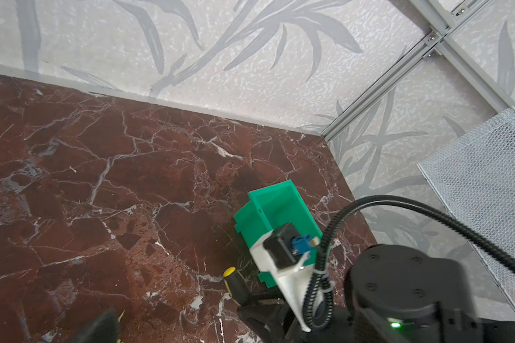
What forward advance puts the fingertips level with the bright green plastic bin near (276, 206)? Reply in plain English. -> Counting only the direction the gripper points, the bright green plastic bin is ahead of the jaw tips by 36.2 centimeters.
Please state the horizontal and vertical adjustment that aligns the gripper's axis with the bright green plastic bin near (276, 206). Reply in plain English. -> Aligning the claw with the bright green plastic bin near (276, 206) in the gripper's own frame takes 8.9 centimeters to the right and 16.8 centimeters down.
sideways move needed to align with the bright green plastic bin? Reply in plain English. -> Relative to the jaws, the side-to-side position of the bright green plastic bin is 8.9 centimeters to the right.
